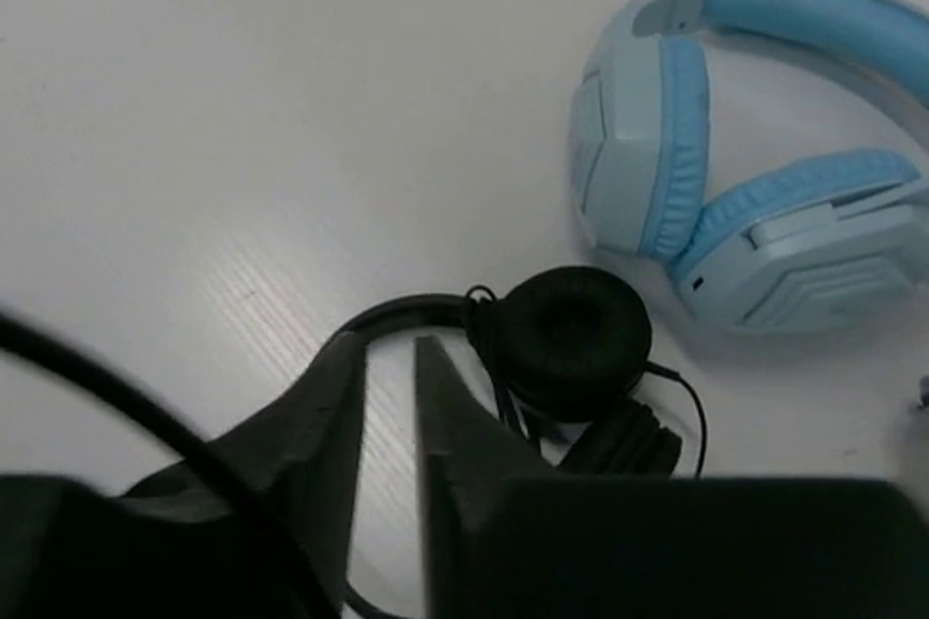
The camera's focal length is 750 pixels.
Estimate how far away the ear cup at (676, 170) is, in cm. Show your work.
True size ≈ 9.8 cm
Edges: (668, 260), (690, 39)
Size in pixels = √((690 - 668)² + (260 - 39)²) = 222 px
Distance from the camera = focal length · true size / size in pixels = 750 · 9.8 / 222 = 33.1 cm
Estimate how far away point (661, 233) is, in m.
0.31
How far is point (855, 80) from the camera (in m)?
0.42
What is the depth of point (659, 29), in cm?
41.1
